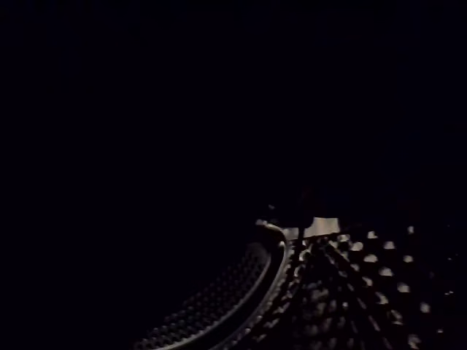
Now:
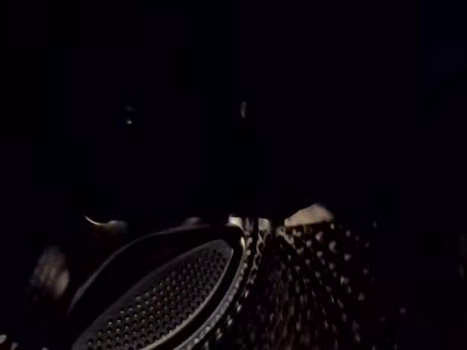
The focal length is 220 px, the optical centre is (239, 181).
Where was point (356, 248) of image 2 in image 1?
on the gripper
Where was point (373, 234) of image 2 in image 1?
on the gripper
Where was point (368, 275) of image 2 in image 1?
on the gripper
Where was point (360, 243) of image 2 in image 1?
on the gripper
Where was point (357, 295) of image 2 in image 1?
on the gripper
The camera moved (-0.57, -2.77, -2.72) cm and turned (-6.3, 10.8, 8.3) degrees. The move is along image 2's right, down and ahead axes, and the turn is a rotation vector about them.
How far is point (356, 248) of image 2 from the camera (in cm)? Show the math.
Same point in image 1: it moves with the camera, so can't triangulate
Depth: about 7.2 cm
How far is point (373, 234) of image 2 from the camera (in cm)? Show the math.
Same point in image 1: it moves with the camera, so can't triangulate
Depth: about 7.0 cm
